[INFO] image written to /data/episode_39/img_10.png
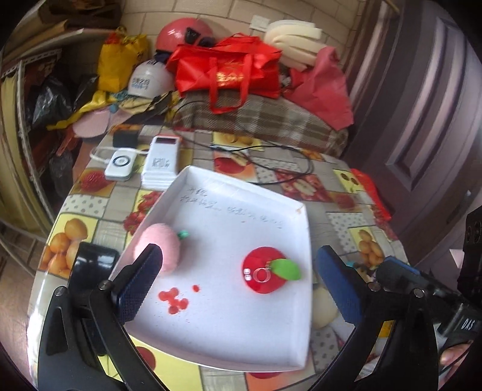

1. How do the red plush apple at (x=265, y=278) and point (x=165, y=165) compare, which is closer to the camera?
the red plush apple at (x=265, y=278)
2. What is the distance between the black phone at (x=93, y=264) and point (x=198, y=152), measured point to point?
around 36.6 centimetres
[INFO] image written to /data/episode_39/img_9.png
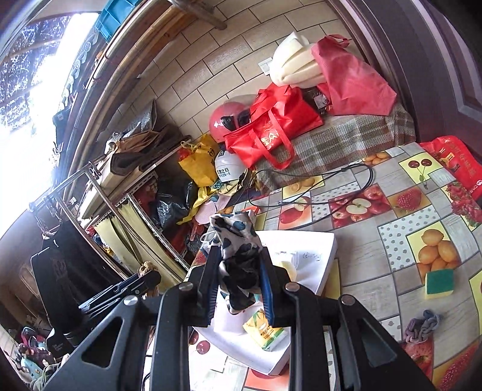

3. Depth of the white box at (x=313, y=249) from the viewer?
around 39.6 centimetres
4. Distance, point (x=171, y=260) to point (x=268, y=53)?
around 144.8 centimetres
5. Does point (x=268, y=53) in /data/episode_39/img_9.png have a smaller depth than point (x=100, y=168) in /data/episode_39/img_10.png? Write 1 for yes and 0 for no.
0
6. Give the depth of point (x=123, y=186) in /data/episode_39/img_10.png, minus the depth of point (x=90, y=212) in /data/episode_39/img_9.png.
-83.9 centimetres
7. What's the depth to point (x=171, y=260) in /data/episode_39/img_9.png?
around 121.5 centimetres
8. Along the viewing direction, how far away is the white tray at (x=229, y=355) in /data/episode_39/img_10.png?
around 17.1 centimetres
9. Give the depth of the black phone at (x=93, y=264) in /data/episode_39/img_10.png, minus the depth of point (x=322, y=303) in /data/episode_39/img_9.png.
12.6 centimetres
